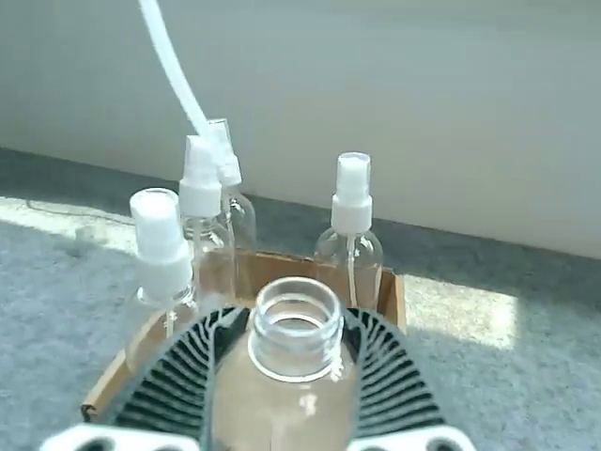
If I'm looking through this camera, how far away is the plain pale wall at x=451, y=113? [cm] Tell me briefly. 40.8cm, roughly.
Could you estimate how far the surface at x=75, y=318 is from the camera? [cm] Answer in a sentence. The camera is 30.4cm from the surface at x=75, y=318.
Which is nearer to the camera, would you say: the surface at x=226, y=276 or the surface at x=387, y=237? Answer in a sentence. The surface at x=226, y=276 sits closer.
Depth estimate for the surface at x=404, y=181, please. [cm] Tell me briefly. Estimated at 45.1cm.
